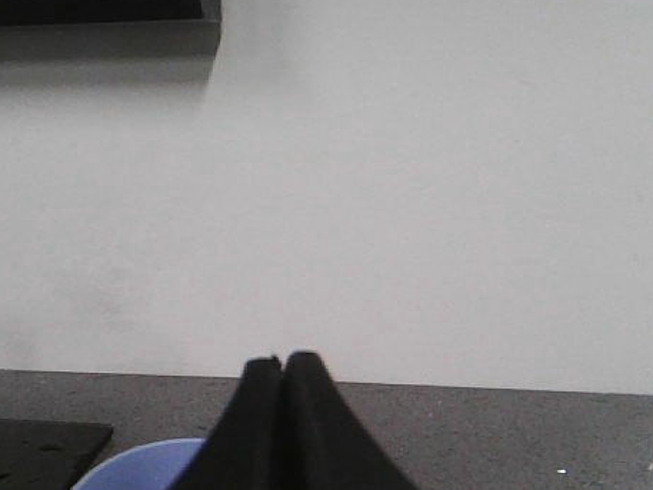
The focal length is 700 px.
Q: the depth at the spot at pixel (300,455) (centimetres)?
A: Its depth is about 8.6 cm.
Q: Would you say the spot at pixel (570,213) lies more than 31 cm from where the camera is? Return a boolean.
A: true
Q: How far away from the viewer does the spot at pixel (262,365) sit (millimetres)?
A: Estimated at 109 mm.
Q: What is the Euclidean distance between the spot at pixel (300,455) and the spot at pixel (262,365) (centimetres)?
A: Somewhere around 2.5 cm.
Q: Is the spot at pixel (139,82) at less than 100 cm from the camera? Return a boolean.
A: true
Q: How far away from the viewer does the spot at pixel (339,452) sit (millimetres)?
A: I'd say 83 mm.
